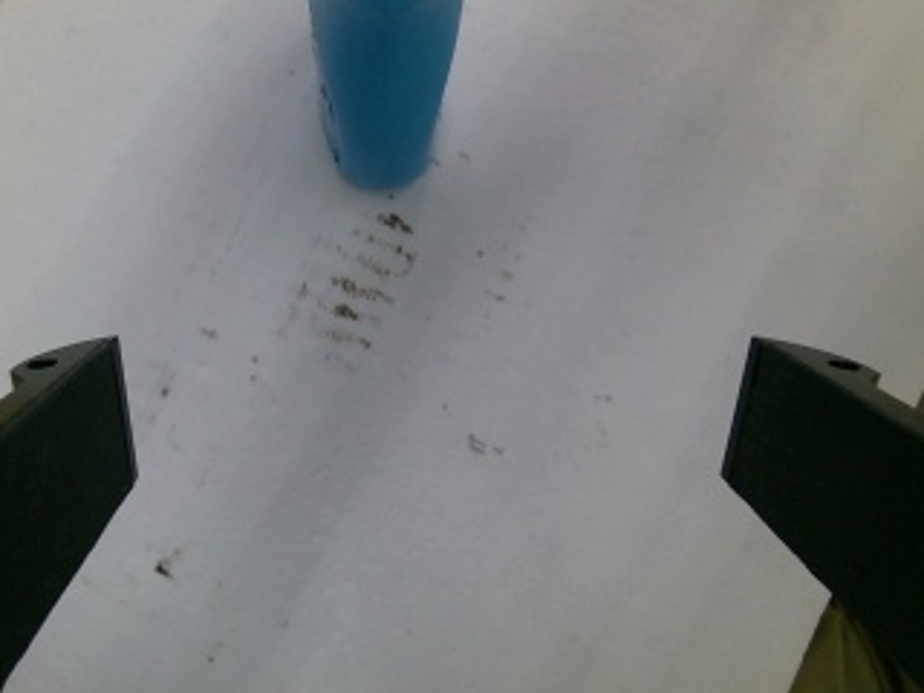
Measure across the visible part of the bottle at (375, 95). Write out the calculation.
Real size ≈ 4.1 cm
Edge pixels: (321, 95), (443, 95)
Size in pixels = 443 - 321 = 122 px
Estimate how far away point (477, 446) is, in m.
0.271
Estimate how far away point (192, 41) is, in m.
0.288
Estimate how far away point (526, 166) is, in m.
0.281
